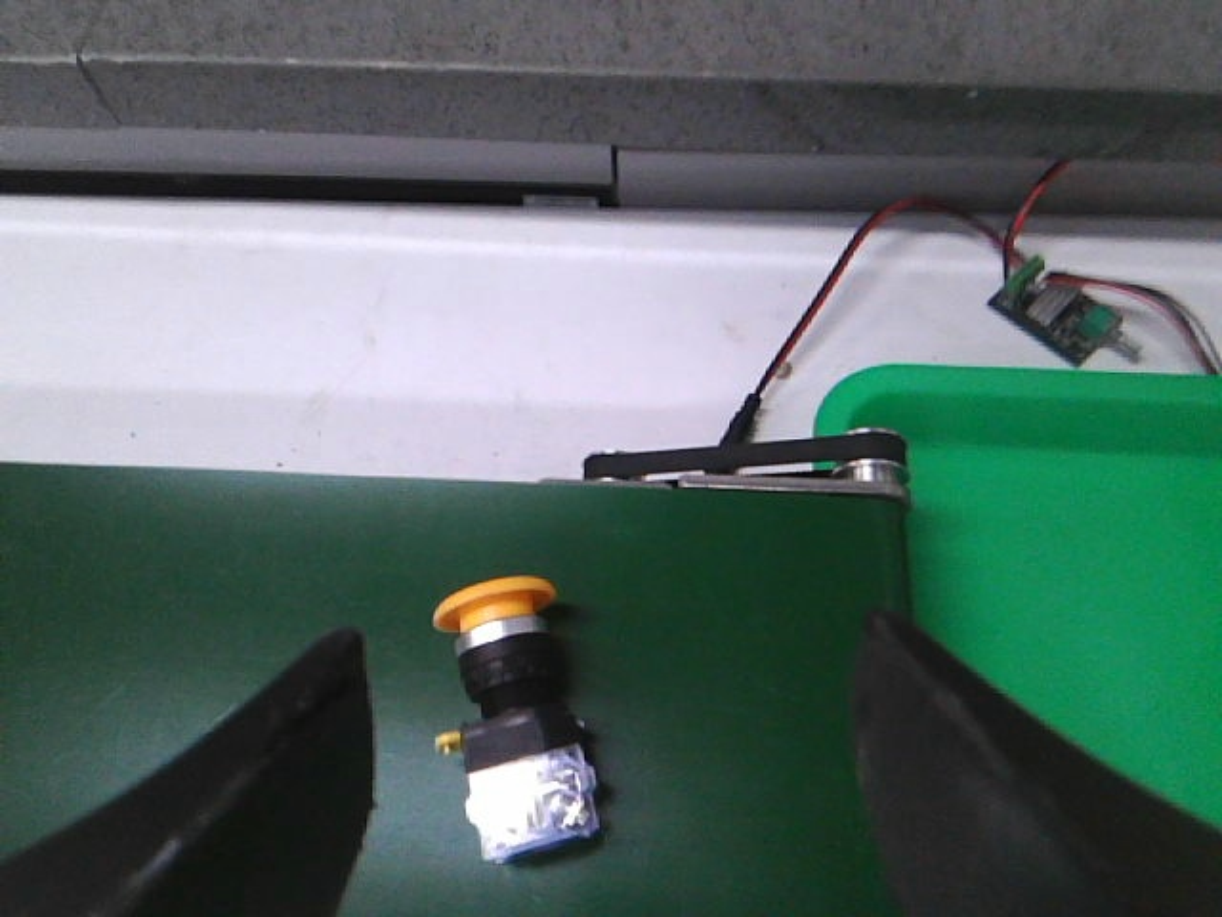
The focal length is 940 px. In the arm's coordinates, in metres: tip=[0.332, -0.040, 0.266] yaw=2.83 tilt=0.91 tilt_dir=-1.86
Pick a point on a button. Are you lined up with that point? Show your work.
Button: at (508, 715)
Going straight down, the gripper lands at: (645, 880)
Gap right in the picture ≈ -0.038 m
Gap up in the picture ≈ 0.041 m
Picture right, in the arm's axes = (cos(yaw), sin(yaw)) = (cos(2.83), sin(2.83)) = (-0.952, 0.307)
Picture up, in the arm's axes = (-sin(yaw), cos(yaw)) = (-0.307, -0.952)
Move = gap right · picture right + gap up · picture up = -0.038 · (-0.952, 0.307) + 0.041 · (-0.307, -0.952) = (0.024, -0.051) m
Target = tip + move = (0.332, -0.040) + (0.024, -0.051) = (0.356, -0.091) m
Length of the move = √(0.024² + (-0.051)²) = 0.056 m
Lined up (within 0.02 m)? 0.056 ≥ 0.02, so no
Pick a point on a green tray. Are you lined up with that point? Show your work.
Green tray: at (1070, 574)
Going straight down, the gripper lands at: (645, 880)
Gap right in the picture ≈ 0.170 m
Gap up in the picture ≈ 0.115 m
Picture right, in the arm's axes = (cos(yaw), sin(yaw)) = (cos(2.83), sin(2.83)) = (-0.952, 0.307)
Picture up, in the arm's axes = (-sin(yaw), cos(yaw)) = (-0.307, -0.952)
Move = gap right · picture right + gap up · picture up = 0.170 · (-0.952, 0.307) + 0.115 · (-0.307, -0.952) = (-0.197, -0.057) m
Target = tip + move = (0.332, -0.040) + (-0.197, -0.057) = (0.135, -0.097) m
Length of the move = √((-0.197)² + (-0.057)²) = 0.205 m
Lined up (within 0.02 m)? 0.205 ≥ 0.02, so no
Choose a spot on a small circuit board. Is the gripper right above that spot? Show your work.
Small circuit board: at (1045, 310)
Going straight down, the gripper lands at: (645, 880)
Gap right in the picture ≈ 0.187 m
Gap up in the picture ≈ 0.236 m
Picture right, in the arm's axes = (cos(yaw), sin(yaw)) = (cos(2.83), sin(2.83)) = (-0.952, 0.307)
Picture up, in the arm's axes = (-sin(yaw), cos(yaw)) = (-0.307, -0.952)
Move = gap right · picture right + gap up · picture up = 0.187 · (-0.952, 0.307) + 0.236 · (-0.307, -0.952) = (-0.250, -0.167) m
Target = tip + move = (0.332, -0.040) + (-0.250, -0.167) = (0.082, -0.207) m
Length of the move = √((-0.250)² + (-0.167)²) = 0.301 m
Lined up (within 0.02 m)? 0.301 ≥ 0.02, so no
